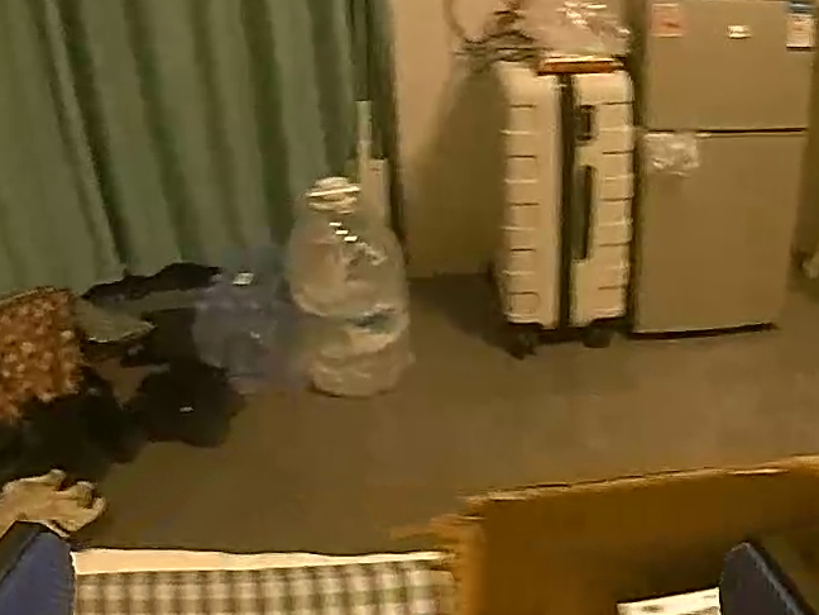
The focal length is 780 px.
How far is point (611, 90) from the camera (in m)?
1.469
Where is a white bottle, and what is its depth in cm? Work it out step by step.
Position in the image: (348, 282)
Opposite edges: (330, 178), (366, 394)
Size in the image = sqrt((366 - 330)**2 + (394 - 178)**2) = 219 px
Physical size ~ 46.4 cm
Depth = focal length * physical size / size in the image = 780 * 46.4 / 219 = 165.3 cm
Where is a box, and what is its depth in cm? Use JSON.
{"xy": [537, 556], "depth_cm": 38.1}
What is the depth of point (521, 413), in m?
1.587
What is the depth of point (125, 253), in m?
2.138
